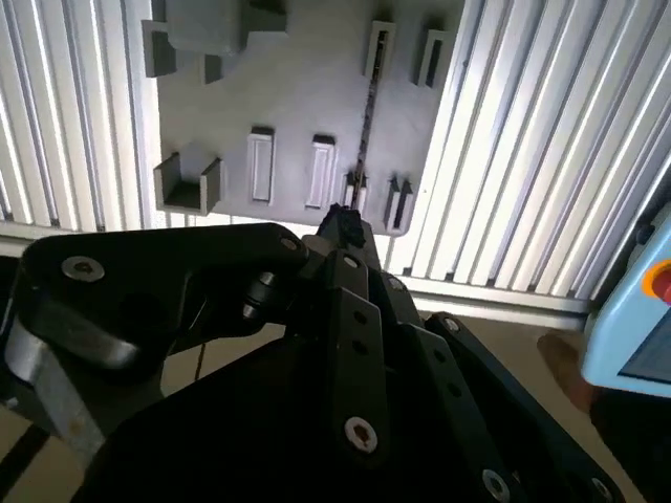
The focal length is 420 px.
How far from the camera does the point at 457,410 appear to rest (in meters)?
0.08

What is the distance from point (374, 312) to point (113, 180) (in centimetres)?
32.1

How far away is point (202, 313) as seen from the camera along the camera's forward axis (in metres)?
0.10

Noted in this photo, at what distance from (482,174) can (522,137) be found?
40 mm

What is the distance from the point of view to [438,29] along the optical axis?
0.28m

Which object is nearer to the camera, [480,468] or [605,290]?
[480,468]

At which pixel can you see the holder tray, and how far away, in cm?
[284,94], 30.1 cm

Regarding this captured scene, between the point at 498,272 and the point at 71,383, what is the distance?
37.1cm

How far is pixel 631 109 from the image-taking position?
0.31 m

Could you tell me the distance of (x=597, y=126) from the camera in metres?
0.31

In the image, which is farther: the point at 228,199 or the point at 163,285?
the point at 228,199

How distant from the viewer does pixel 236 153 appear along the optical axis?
1.056 feet

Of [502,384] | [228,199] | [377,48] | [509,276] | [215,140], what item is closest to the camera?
[502,384]

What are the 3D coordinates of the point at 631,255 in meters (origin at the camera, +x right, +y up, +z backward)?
(0.253, -0.004, -0.349)

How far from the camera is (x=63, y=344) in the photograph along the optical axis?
6.5cm

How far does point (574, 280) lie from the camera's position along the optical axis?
382mm

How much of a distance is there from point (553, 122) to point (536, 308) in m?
0.18

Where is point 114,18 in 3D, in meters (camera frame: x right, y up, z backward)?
(-0.152, 0.162, -0.285)
